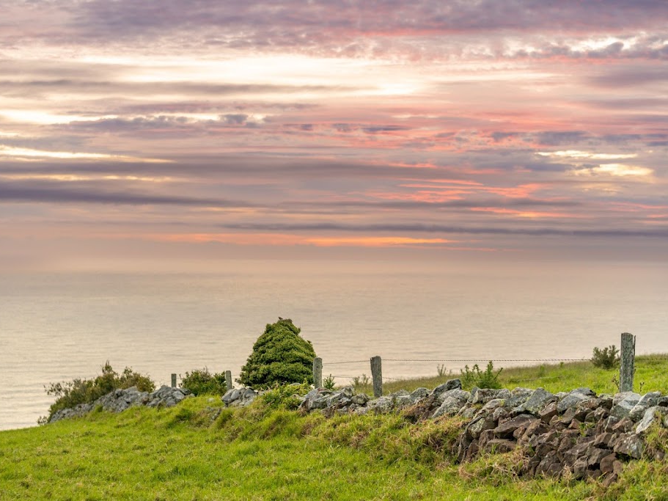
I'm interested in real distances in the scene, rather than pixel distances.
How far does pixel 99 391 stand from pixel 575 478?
100ft

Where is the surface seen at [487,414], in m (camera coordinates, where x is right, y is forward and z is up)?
(3.76, 16.91, -4.01)

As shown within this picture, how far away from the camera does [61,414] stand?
1509 inches

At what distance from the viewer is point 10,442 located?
27737 millimetres

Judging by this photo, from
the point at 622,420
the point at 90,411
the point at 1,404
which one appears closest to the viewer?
the point at 622,420

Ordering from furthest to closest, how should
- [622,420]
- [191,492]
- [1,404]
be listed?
[1,404] → [191,492] → [622,420]

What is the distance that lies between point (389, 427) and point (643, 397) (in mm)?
6819

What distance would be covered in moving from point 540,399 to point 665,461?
13.5 feet

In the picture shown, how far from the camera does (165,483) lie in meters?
18.9

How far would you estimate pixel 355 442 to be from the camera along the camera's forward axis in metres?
19.1

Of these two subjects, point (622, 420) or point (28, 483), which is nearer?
point (622, 420)

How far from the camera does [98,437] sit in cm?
2765

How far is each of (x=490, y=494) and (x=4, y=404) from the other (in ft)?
202

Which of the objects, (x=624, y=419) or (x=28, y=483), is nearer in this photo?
(x=624, y=419)

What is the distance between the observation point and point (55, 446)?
25.8 metres

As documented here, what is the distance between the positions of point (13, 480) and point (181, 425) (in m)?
7.99

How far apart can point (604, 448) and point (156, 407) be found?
21.8m

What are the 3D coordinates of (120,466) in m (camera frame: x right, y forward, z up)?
(-6.52, 21.31, -6.62)

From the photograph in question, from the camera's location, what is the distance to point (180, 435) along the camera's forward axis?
84.0 feet

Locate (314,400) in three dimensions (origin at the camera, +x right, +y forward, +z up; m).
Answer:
(-0.63, 22.88, -4.93)

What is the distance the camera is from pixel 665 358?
36555mm

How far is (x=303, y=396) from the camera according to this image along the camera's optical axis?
2387 centimetres

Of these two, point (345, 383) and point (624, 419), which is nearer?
point (624, 419)
